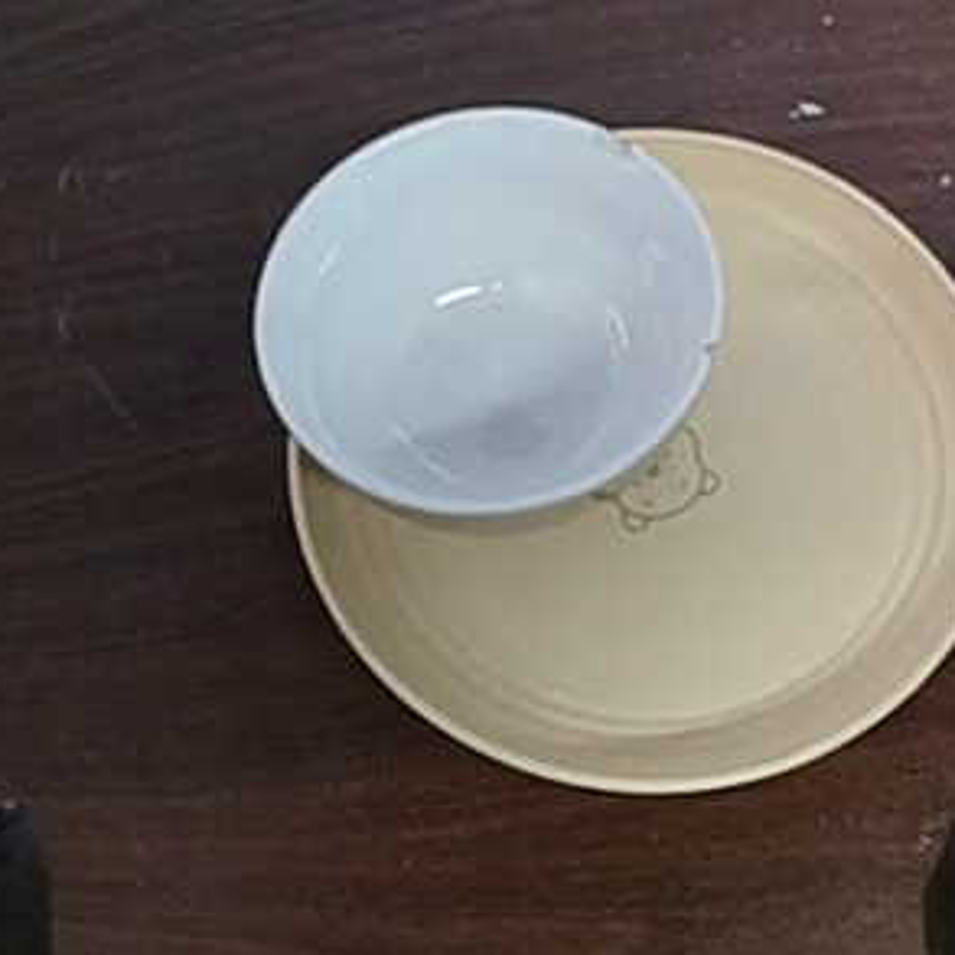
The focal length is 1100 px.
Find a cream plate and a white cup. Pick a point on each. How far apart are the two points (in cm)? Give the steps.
Cream plate: pixel (686, 630), depth: about 28.2 cm
White cup: pixel (490, 304), depth: about 31.5 cm
Difference in the image plane: about 10.2 cm
Depth difference = 31.5 - 28.2 = 3.3 cm
Distance = sqrt(difference in the image plane^2 + depth difference^2) = sqrt(10.2^2 + 3.3^2) = 10.7 cm
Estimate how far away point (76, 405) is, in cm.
34.5
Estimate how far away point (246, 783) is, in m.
0.277
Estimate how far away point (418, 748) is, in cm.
27.9
